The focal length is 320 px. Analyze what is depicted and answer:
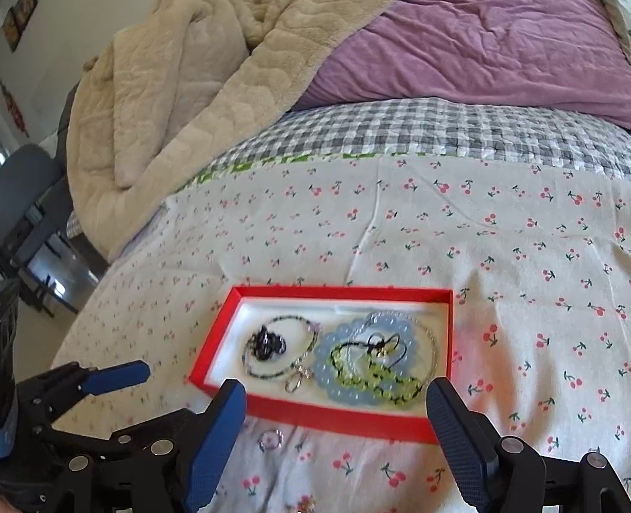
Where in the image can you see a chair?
(23, 197)

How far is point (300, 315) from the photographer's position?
0.24 m

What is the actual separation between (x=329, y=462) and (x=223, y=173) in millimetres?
445

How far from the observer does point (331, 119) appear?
487 millimetres

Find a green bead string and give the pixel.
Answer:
[382,382]

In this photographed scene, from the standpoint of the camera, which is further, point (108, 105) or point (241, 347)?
point (108, 105)

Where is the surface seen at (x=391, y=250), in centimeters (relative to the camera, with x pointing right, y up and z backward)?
(7.3, 0.7, -29.7)

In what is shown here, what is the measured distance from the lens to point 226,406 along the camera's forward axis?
0.292 ft

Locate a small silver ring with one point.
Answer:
[270,439]

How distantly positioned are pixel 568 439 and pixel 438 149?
342mm

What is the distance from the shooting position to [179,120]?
707 mm

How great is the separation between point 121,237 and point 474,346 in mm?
682

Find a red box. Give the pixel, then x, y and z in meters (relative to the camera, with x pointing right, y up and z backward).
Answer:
(213, 346), at (-0.081, -0.068, -0.232)

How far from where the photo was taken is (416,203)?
0.34 meters

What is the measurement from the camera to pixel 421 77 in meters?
0.48

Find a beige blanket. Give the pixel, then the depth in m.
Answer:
(213, 79), 0.746 m

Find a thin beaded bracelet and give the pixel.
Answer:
[316,332]

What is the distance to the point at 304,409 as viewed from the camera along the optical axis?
0.17 metres

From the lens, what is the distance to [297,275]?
0.32m

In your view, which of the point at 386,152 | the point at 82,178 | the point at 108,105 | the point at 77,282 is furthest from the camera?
the point at 77,282

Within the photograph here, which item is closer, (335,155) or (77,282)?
(335,155)

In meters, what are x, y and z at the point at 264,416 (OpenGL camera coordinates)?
(-0.041, -0.121, -0.218)

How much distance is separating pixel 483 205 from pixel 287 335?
0.803 feet
